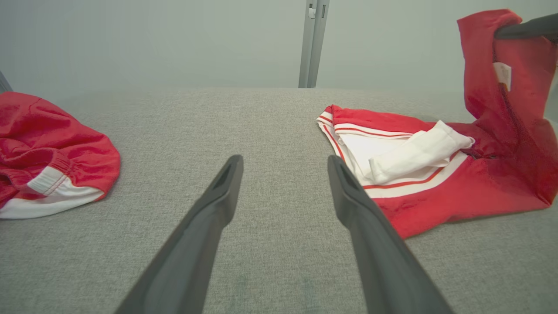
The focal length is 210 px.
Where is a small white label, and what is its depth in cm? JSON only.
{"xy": [502, 69], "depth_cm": 21.1}
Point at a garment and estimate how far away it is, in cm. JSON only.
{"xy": [59, 156], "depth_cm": 18.7}
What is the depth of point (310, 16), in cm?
64.2
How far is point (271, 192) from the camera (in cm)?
21.5
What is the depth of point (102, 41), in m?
0.623
